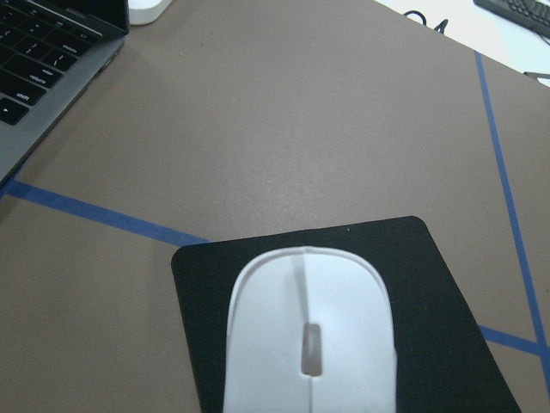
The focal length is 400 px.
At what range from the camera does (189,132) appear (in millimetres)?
293

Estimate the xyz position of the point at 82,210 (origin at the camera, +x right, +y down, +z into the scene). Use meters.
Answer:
(-0.113, 0.001, 0.236)

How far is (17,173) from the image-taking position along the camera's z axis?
0.234 m

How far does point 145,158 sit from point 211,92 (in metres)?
0.087

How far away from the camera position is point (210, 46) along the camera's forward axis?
349mm

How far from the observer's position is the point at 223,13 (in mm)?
379

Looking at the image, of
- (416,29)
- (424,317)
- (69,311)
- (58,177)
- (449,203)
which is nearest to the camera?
(69,311)

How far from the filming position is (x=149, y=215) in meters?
0.249

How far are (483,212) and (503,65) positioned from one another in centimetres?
29.0

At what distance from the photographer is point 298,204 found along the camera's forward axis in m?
0.294

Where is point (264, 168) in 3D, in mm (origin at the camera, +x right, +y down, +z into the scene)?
(-8, -30, 300)

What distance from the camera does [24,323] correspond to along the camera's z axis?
197 mm

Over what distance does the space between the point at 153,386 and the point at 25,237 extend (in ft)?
0.348

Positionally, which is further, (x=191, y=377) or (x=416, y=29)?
(x=416, y=29)

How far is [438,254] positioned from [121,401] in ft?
0.808

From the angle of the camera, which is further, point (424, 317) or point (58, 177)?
point (424, 317)

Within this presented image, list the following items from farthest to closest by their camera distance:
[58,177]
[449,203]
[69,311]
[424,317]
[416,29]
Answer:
1. [416,29]
2. [449,203]
3. [424,317]
4. [58,177]
5. [69,311]

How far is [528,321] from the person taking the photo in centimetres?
31.5

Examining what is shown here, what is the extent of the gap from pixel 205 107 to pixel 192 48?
0.065 metres

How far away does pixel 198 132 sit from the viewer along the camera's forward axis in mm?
296

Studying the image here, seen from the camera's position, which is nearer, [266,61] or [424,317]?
[424,317]

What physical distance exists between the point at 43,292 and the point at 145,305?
5.2cm

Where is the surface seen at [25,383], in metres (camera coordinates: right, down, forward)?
(-0.116, 0.081, 0.184)
